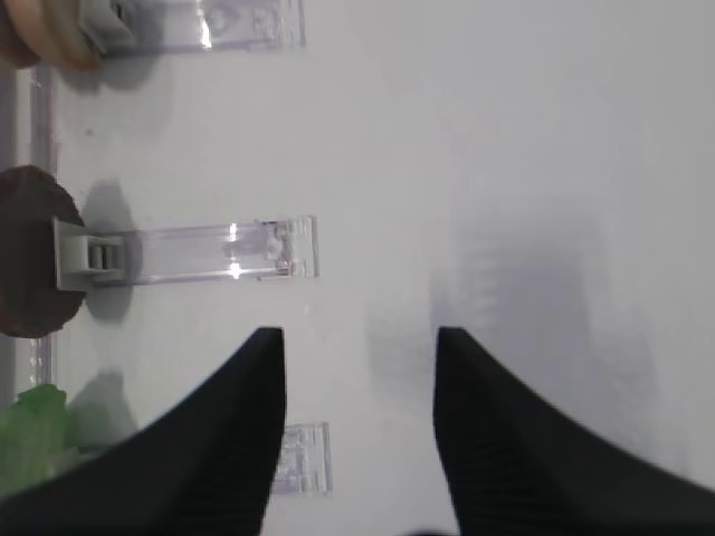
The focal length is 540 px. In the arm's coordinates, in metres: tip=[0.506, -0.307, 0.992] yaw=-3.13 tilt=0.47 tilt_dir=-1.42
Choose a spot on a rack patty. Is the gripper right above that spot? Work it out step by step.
Rack patty: at (28, 251)
Going straight down, the gripper lands at: (381, 320)
Offset right in the picture ≈ -0.177 m
Offset up in the picture ≈ 0.036 m
Picture right, in the arm's axes = (cos(yaw), sin(yaw)) = (cos(-3.13), sin(-3.13)) = (-1.000, -0.012)
Picture up, in the arm's axes = (-sin(yaw), cos(yaw)) = (0.012, -1.000)
Move = offset right · picture right + offset up · picture up = -0.177 · (-1.000, -0.012) + 0.036 · (0.012, -1.000) = (0.177, -0.034) m
New position = tip + move = (0.506, -0.307) + (0.177, -0.034) = (0.683, -0.341) m
Length of the move = √(0.177² + (-0.034)²) = 0.180 m
Lined up (within 0.02 m)? 0.180 ≥ 0.02, so no
